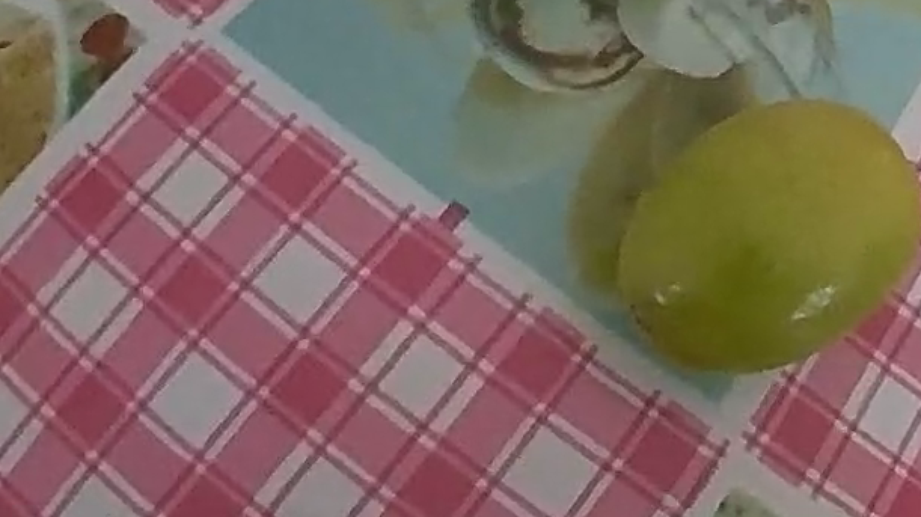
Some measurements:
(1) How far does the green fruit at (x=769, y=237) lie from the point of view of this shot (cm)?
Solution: 12.7 cm
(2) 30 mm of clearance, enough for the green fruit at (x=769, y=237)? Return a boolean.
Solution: false
